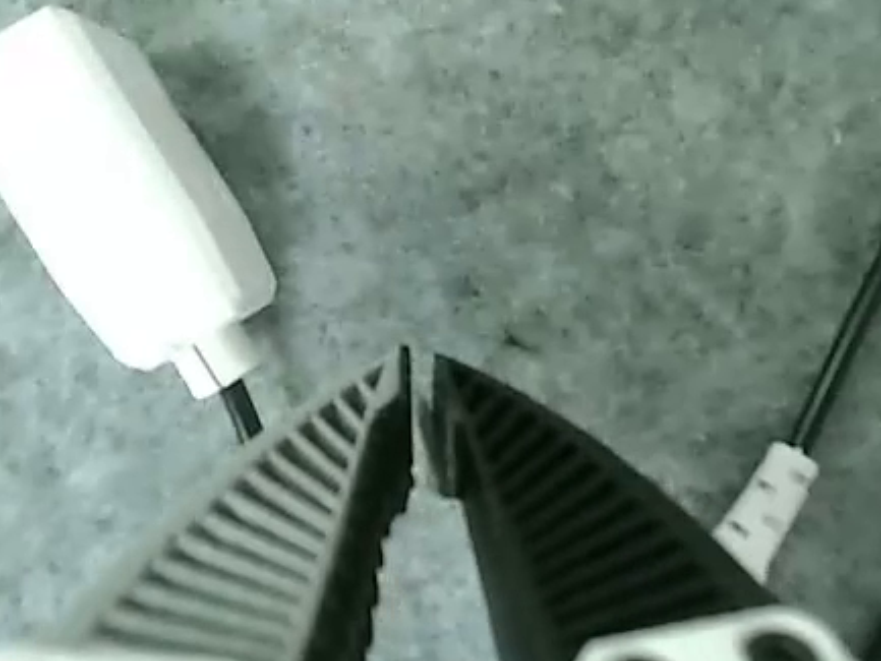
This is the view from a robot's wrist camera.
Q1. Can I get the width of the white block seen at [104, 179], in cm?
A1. 2.8 cm.

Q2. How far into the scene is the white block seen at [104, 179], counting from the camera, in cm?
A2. 12.4 cm.

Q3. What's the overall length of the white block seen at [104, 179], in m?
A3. 0.057 m.

